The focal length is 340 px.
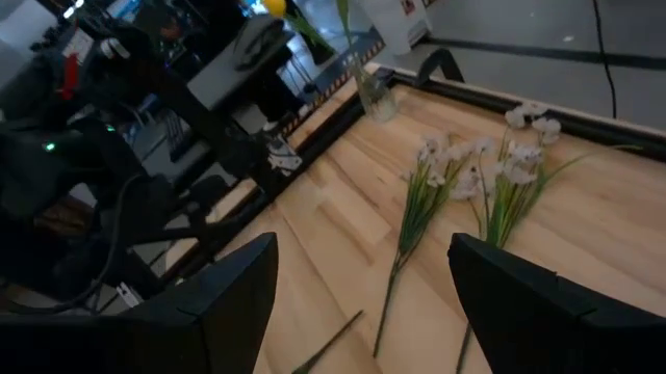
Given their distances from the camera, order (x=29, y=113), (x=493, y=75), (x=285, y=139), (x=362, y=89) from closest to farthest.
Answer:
1. (x=29, y=113)
2. (x=362, y=89)
3. (x=285, y=139)
4. (x=493, y=75)

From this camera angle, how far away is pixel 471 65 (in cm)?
207.4

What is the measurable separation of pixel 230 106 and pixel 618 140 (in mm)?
925

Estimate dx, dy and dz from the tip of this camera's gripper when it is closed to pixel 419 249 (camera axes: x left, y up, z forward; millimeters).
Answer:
(-106, -67, 361)

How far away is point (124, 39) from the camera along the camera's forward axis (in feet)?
1.69

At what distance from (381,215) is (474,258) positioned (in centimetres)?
46.3

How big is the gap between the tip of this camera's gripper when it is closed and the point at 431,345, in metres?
0.33

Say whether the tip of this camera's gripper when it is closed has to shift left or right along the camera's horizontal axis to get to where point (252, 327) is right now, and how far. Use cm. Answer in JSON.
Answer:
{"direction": "left", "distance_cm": 3.1}

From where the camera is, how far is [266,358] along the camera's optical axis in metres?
0.50

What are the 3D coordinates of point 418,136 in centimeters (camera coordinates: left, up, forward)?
(-15.2, 9.5, 61.9)

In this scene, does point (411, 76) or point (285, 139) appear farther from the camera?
point (285, 139)

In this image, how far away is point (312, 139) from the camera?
0.81 meters

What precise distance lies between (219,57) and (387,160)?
1045 mm

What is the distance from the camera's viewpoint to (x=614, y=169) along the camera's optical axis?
0.39 m

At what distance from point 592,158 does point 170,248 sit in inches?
36.01

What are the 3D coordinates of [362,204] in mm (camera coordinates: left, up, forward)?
(-47, -27, 592)

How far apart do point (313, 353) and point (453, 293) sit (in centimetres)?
20.7

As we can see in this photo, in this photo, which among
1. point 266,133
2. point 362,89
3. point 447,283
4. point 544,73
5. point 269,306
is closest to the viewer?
point 269,306

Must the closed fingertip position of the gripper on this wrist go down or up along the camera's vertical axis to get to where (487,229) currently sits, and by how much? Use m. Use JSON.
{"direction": "down", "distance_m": 0.032}

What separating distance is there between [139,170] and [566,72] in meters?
1.90

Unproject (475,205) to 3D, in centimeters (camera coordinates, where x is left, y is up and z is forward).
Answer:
(-18.9, -2.3, 46.0)

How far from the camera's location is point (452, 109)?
0.61m

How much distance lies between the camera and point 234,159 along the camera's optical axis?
675 millimetres

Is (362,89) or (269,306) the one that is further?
(362,89)

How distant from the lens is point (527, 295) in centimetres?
7.0

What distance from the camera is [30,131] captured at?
309 millimetres

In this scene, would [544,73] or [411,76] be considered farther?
[544,73]
